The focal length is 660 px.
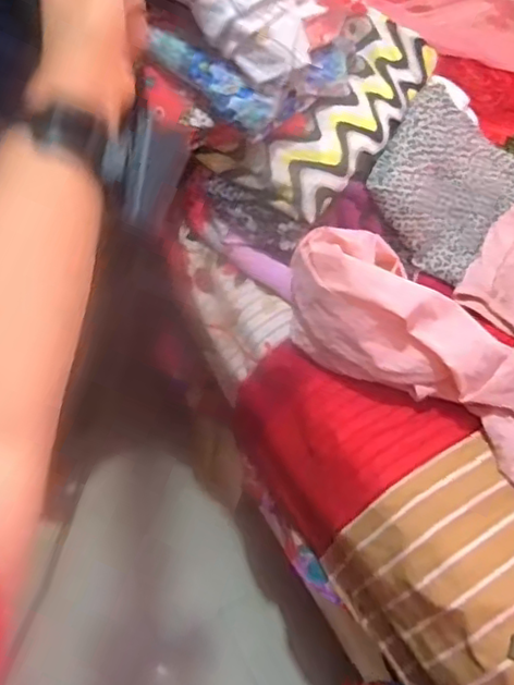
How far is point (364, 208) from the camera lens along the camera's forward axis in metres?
0.661

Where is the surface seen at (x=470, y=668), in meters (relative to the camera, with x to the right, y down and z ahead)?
(0.165, 0.244, 0.574)

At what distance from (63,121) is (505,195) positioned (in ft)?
1.867

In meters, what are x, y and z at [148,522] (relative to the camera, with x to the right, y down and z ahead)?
(-0.158, 0.247, 1.005)

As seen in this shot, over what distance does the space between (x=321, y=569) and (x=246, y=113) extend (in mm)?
462

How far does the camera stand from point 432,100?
0.714 meters

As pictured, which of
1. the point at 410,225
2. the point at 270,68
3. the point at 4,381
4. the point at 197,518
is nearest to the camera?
the point at 4,381

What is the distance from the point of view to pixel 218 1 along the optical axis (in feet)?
1.762

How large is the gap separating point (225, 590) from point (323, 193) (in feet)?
1.960

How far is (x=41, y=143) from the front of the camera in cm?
33.3

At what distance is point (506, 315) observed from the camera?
69.1cm

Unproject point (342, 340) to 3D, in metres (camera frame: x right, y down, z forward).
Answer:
(0.079, -0.007, 0.630)

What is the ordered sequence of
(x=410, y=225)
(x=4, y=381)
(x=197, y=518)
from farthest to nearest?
(x=197, y=518), (x=410, y=225), (x=4, y=381)

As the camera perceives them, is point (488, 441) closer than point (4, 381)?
No

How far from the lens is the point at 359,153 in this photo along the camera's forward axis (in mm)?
653

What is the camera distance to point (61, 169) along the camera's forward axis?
33.7cm

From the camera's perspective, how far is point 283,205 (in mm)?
655

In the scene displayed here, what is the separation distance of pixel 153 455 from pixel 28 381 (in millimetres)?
727

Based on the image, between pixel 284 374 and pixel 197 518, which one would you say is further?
pixel 197 518

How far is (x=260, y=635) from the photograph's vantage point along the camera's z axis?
948mm

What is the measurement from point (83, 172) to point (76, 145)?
0.015 m

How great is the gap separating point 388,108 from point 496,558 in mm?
443
